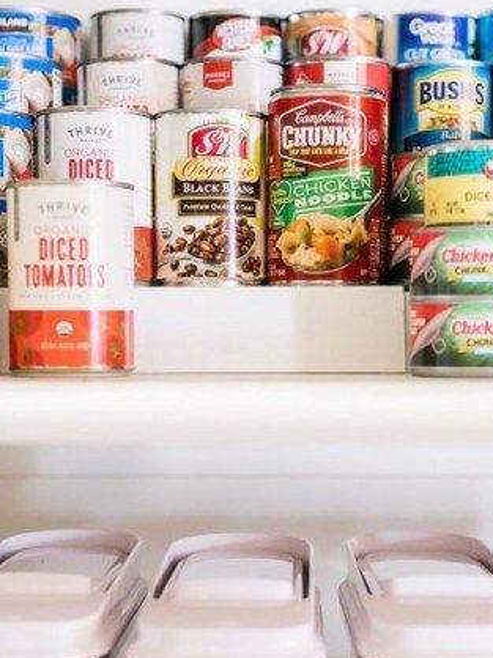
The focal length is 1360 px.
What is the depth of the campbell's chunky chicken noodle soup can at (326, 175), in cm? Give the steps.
Opposite edges: (326, 89), (326, 284)
Real size ≈ 13.6 cm
Size in pixels = 284 − 89 = 195 px
Distance = focal length × real size ÷ size in pixels = 1360 × 13.6 ÷ 195 = 94.9 cm
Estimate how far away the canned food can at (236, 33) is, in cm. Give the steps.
Opposite edges: (188, 34), (283, 37)
Real size ≈ 7.2 cm
Size in pixels = √((283 − 188)² + (37 − 34)²) = 95 px
Distance = focal length × real size ÷ size in pixels = 1360 × 7.2 ÷ 95 = 103.1 cm
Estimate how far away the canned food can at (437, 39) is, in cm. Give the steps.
Opposite edges: (389, 40), (476, 32)
Real size ≈ 6.7 cm
Size in pixels = √((476 − 389)² + (40 − 32)²) = 87 px
Distance = focal length × real size ÷ size in pixels = 1360 × 6.7 ÷ 87 = 104.7 cm
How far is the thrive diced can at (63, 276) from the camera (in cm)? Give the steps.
Opposite edges: (71, 182), (71, 372)
Real size ≈ 11.7 cm
Size in pixels = 372 − 182 = 190 px
Distance = focal length × real size ÷ size in pixels = 1360 × 11.7 ÷ 190 = 83.7 cm
